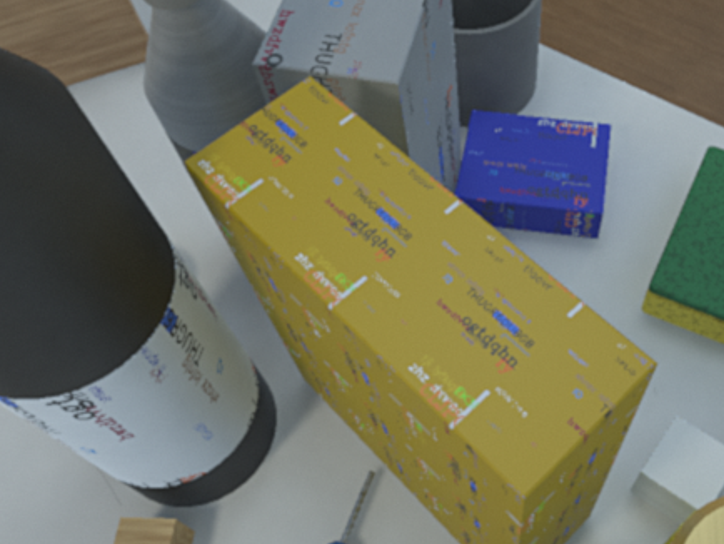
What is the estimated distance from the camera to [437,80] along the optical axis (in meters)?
0.390

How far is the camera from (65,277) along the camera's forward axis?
0.819ft

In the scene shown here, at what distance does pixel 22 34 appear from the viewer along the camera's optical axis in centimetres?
55.2

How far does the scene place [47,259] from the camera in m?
0.241

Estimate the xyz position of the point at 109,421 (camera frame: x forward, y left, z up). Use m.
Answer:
(0.316, 0.096, -0.058)

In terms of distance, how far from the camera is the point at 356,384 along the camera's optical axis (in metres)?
0.307

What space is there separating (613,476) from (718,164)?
0.199m

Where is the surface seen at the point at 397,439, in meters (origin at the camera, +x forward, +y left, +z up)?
(0.317, -0.015, -0.069)

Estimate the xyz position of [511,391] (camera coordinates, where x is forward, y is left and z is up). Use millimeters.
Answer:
(222, -44, -35)

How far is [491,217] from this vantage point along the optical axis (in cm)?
47.4

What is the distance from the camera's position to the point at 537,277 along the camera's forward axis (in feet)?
0.785

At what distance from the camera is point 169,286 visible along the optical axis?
303 mm

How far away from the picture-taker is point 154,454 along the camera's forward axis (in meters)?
0.353
